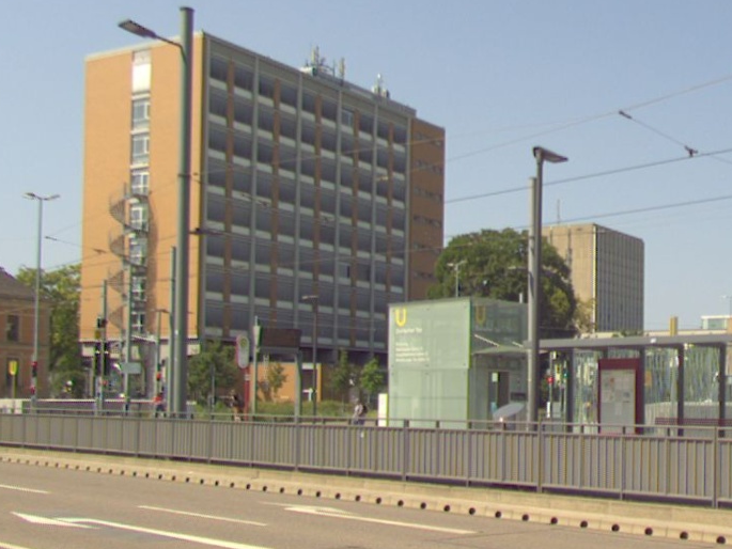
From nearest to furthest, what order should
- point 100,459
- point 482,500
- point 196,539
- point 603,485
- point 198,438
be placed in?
1. point 196,539
2. point 603,485
3. point 482,500
4. point 198,438
5. point 100,459

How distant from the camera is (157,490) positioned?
1851cm

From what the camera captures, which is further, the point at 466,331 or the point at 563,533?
the point at 466,331

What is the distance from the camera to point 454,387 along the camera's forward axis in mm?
31813

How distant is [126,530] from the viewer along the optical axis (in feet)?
40.0

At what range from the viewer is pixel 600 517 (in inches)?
505

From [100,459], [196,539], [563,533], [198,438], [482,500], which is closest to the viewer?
[196,539]

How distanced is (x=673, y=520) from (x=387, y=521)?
3620 millimetres

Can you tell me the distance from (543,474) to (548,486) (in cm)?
21

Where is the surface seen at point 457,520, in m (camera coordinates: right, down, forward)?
(1.18, 3.07, 13.54)

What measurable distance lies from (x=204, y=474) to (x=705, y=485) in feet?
36.4

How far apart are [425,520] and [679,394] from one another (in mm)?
13246

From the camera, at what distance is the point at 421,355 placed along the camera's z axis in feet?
107

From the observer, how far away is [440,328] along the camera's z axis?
32400mm

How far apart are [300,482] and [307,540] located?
7.05 metres

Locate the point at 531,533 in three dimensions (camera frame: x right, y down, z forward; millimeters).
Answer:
(1913, 2918, 12085)

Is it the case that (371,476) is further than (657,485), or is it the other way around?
(371,476)

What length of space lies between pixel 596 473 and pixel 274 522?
13.3 feet

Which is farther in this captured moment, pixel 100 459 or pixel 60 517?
pixel 100 459

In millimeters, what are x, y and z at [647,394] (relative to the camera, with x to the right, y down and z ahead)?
(6955, 2863, 25621)

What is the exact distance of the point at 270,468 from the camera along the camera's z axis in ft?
64.5

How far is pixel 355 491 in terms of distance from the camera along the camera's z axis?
16.6 m

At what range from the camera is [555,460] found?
1386 cm
